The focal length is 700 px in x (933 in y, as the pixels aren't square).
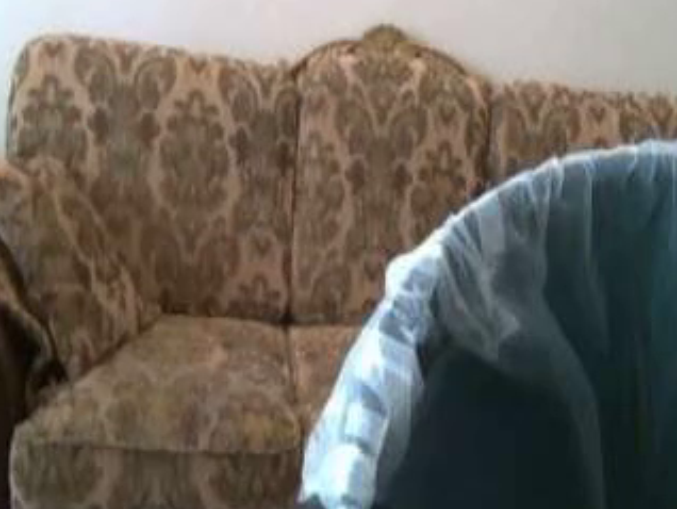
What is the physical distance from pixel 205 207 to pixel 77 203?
0.357 meters

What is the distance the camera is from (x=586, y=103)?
6.557 ft

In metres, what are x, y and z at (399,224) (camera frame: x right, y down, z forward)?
(0.165, -0.060, 1.896)

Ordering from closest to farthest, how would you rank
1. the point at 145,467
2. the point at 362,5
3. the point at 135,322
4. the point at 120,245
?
the point at 145,467, the point at 135,322, the point at 120,245, the point at 362,5

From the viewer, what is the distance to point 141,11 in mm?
2065

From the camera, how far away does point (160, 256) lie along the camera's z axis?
1781 mm

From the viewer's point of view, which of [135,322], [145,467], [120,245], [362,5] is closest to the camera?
[145,467]

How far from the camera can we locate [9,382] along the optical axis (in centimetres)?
125.6

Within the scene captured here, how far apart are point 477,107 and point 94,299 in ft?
3.663

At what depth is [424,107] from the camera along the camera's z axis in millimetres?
1927

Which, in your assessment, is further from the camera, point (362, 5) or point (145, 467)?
point (362, 5)

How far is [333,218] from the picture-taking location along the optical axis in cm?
187.7

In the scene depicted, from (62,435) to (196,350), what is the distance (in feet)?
1.221

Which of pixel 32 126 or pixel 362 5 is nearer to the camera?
pixel 32 126

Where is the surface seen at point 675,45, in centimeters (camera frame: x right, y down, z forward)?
(109.0, -50.4, 230.9)

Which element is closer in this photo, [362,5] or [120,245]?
[120,245]

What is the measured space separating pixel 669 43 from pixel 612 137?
0.519 metres

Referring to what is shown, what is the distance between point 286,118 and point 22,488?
3.257ft

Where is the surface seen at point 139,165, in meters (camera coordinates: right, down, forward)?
(-0.516, -0.174, 1.784)

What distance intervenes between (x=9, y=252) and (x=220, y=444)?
0.525 m

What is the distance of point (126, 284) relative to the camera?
158.6cm

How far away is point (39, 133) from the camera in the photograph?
5.745ft

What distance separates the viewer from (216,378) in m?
1.386
